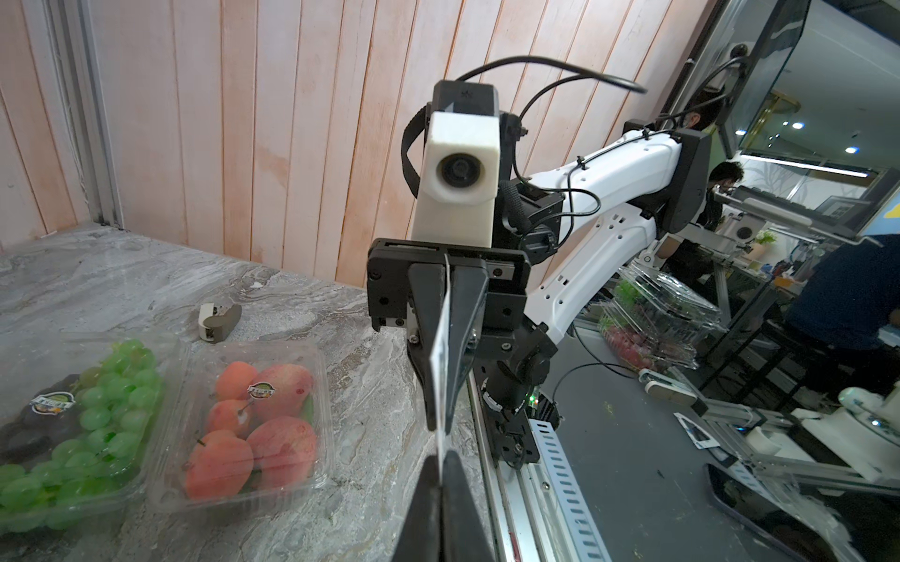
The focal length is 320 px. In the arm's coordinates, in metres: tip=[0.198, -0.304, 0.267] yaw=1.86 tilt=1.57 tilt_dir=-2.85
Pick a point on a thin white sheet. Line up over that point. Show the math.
Thin white sheet: pixel (440, 369)
Going straight down, the gripper lands: below the image
Offset right in the image ≈ -0.003 m
Offset up in the image ≈ 0.030 m
Image right, in the arm's axes = (cos(yaw), sin(yaw)) = (cos(1.86), sin(1.86)) = (-0.285, 0.958)
Image up, in the arm's axes = (-sin(yaw), cos(yaw)) = (-0.958, -0.285)
Move = offset right * image right + offset up * image up = -0.003 * (-0.285, 0.958) + 0.030 * (-0.958, -0.285) = (-0.028, -0.011) m
Goal = tip + move = (0.198, -0.304) + (-0.028, -0.011) = (0.170, -0.315) m
Length of the move = sqrt((-0.028)^2 + (-0.011)^2) = 0.030 m
Lined up already (within 0.02 m)? 0.030 >= 0.02, so no
